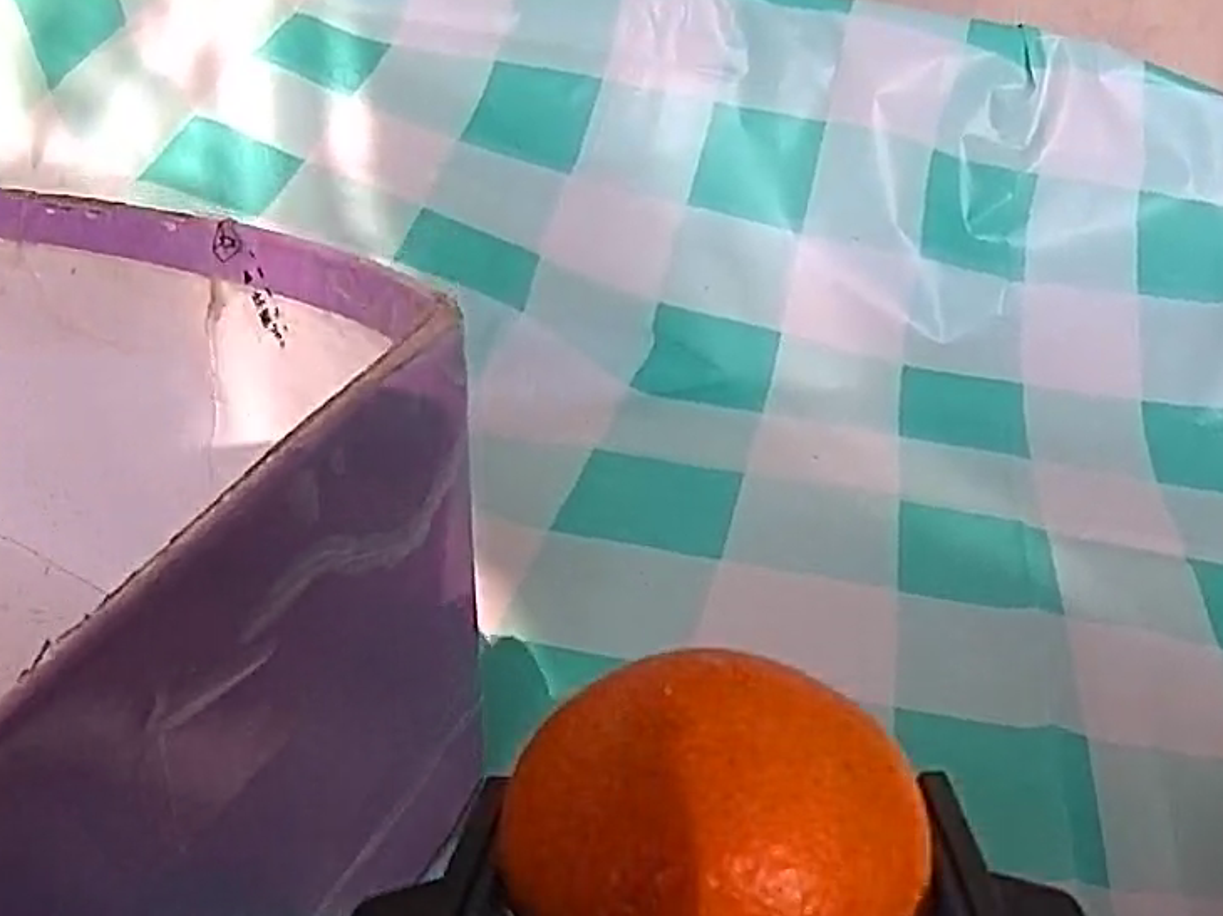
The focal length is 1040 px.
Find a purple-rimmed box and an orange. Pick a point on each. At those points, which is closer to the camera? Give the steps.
Purple-rimmed box: at (59, 526), depth ~ 26.7 cm
Orange: at (711, 843), depth ~ 9.1 cm
Comparison: 9.1 < 26.7
Answer: orange
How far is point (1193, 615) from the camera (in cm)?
33.3
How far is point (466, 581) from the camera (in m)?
0.20
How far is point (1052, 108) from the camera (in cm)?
45.1
